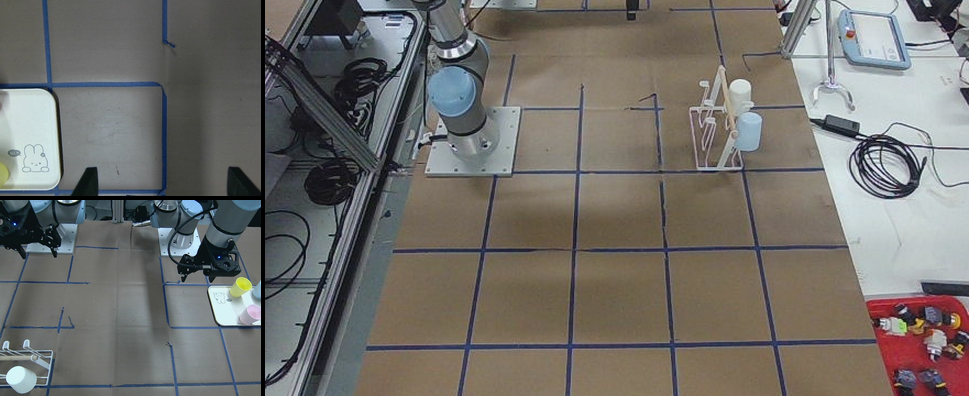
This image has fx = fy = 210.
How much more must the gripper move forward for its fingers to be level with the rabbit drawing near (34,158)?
292 millimeters
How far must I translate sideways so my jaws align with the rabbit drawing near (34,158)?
263 millimeters to the left
